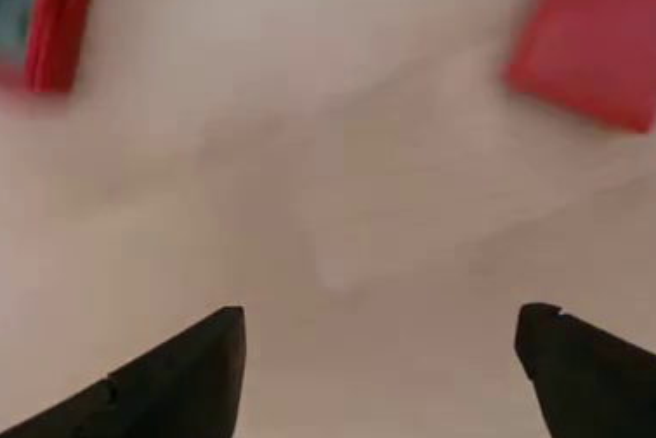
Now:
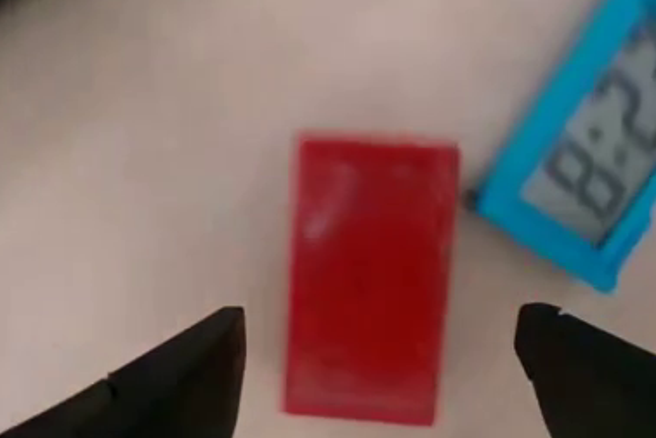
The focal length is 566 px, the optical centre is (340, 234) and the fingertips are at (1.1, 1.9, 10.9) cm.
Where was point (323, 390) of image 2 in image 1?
[549, 66]
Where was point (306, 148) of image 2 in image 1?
out of view
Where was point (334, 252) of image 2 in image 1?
out of view
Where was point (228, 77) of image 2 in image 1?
out of view
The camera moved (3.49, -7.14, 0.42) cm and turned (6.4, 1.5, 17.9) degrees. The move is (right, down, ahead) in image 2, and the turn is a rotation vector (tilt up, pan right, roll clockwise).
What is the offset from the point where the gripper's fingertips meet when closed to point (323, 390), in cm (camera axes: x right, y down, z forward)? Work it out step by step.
In image 1: (549, 66)
Lens distortion: small
Without the rotation = (549, 66) rotated by (-6.4, -1.5, -17.9) degrees = (477, 82)
Shift in y = 82 - 390 = -308 px
Pixels from centre = 82 - 234 = -152 px
Depth = (focal length × move down - pixels from centre × move ahead) / shift = (566 × (-7.14) - (-152) × 0.42) / (-308) = (-4041.24 - (-63.84)) / (-308) = -3977.4 / (-308) = 12.9 cm
Right of the camera = (x - centre x) × depth / focal length = (323 - 340) × 12.9 / 566 = -0.4 cm
Down from the camera = (y - centre y) × depth / focal length = (390 - 234) × 12.9 / 566 = 3.6 cm
From the fingertips = (right, down, depth) - fingertips = (-0.4, 3.6, 12.9) - (1.1, 1.9, 10.9) = (-1.5, 1.7, 2.0) cm
Between the fingers? no
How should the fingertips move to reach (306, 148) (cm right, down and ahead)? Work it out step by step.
In image 1: out of view, so can't triangulate
Depth by eye ≈ 11.8 cm
Right of the camera = (x - centre x) × depth / focal length = (306 - 340) × 11.8 / 566 = -0.7 cm
Down from the camera = (y - centre y) × depth / focal length = (148 - 234) × 11.8 / 566 = -1.8 cm
From the fingertips = (right, down, depth) - fingertips = (-0.7, -1.8, 11.8) - (1.1, 1.9, 10.9) = (-1.8, -3.7, 0.9) cm
Between the fingers? no
